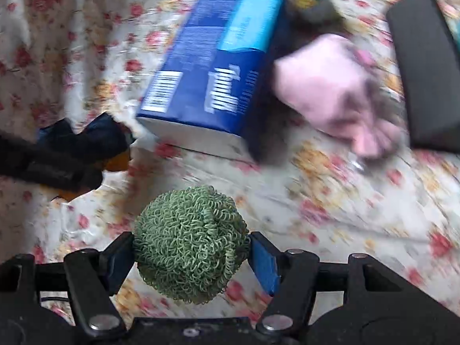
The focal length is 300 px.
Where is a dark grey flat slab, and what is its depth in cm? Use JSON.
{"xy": [430, 71], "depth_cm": 16.8}
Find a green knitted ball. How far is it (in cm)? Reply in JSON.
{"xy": [189, 241], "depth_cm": 11.2}
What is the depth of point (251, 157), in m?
0.22
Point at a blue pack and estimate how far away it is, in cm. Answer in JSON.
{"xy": [221, 71], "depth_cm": 21.1}
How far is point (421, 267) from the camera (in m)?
0.16
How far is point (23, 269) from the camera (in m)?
0.07
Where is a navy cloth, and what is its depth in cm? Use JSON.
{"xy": [90, 139], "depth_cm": 21.9}
